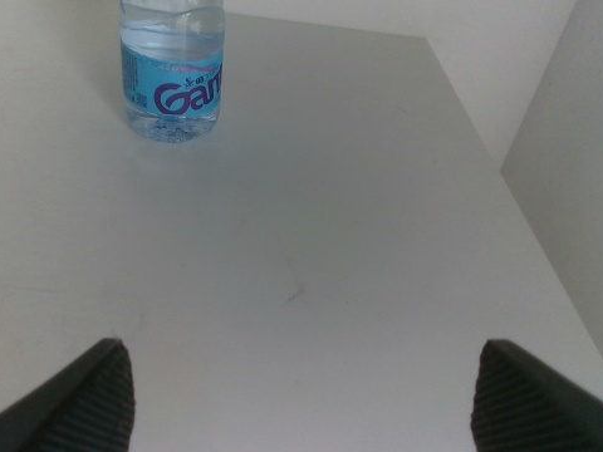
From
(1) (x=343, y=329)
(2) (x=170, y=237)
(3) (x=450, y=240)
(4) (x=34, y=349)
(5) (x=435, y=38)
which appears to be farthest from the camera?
(5) (x=435, y=38)

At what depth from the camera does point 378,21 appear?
61.7cm

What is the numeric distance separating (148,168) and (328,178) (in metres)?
0.12

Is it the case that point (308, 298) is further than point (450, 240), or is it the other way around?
point (450, 240)

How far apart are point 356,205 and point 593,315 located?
303mm

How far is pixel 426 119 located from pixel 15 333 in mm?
354

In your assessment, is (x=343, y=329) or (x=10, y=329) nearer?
(x=10, y=329)

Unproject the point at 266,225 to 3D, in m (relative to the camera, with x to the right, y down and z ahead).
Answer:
(-0.021, 0.000, 0.338)

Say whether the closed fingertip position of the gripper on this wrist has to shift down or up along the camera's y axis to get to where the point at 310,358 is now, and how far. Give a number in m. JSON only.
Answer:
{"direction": "down", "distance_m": 0.029}

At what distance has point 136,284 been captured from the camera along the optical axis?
0.930ft

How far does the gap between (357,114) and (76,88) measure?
0.734ft

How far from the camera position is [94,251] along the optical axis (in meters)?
0.30

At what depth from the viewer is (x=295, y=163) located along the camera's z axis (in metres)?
0.40

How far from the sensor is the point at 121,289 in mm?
279

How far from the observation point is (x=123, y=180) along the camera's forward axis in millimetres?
350

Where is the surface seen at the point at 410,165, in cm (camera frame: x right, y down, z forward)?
(7.9, -4.4, 42.0)

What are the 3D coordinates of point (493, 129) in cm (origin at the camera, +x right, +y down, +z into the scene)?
(23.4, -11.8, 71.2)

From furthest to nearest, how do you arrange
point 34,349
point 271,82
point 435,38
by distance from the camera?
point 435,38, point 271,82, point 34,349

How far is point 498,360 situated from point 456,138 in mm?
376

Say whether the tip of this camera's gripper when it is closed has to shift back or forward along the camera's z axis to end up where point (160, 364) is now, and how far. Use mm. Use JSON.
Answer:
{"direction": "forward", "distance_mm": 130}

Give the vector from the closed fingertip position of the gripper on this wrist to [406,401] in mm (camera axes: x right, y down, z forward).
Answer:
(46, 45, 136)

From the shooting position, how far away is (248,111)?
0.45m

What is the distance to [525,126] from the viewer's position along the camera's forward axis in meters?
0.69

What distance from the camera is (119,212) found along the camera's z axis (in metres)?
0.33

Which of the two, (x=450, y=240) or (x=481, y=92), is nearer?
(x=450, y=240)

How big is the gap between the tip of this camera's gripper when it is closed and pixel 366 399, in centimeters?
14.3

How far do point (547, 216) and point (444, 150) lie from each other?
0.803 feet
